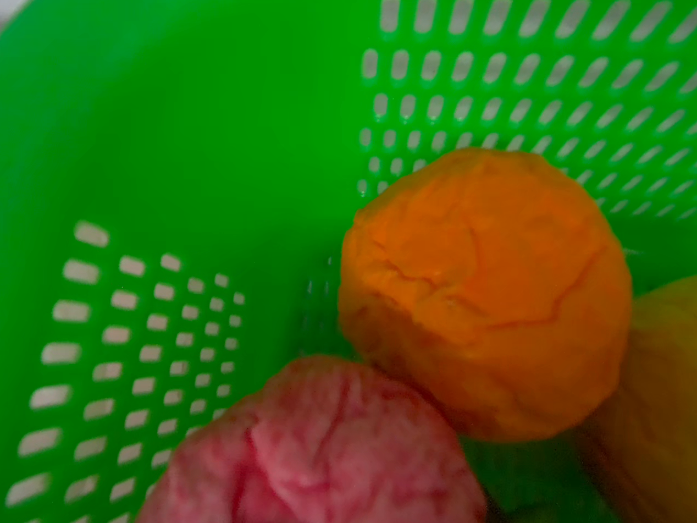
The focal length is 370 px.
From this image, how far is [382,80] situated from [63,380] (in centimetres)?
9.3

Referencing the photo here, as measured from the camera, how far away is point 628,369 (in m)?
0.096

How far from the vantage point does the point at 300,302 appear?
144 mm

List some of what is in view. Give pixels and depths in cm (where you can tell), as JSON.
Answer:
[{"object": "orange citrus", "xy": [482, 299], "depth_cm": 8.0}, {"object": "small bumpy pink-red fruit", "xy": [311, 475]}]

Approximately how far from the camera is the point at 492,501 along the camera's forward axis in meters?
0.068

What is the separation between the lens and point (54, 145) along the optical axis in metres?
0.061

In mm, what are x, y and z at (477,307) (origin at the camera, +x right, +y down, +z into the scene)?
(27, 9, 80)

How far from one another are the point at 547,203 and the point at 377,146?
5.0 centimetres

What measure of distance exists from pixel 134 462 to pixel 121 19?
0.294 ft

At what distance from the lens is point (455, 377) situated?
0.082 metres

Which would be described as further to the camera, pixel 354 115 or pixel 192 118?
pixel 354 115

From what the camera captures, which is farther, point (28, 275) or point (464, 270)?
point (464, 270)

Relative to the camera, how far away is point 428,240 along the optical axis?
0.285 feet

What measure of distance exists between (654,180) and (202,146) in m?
0.131

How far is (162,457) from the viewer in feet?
0.310

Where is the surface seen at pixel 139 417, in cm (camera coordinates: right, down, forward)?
(-5.1, 3.5, 8.6)

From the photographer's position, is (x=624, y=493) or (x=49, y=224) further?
(x=624, y=493)

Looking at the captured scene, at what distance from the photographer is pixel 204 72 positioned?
0.077 meters
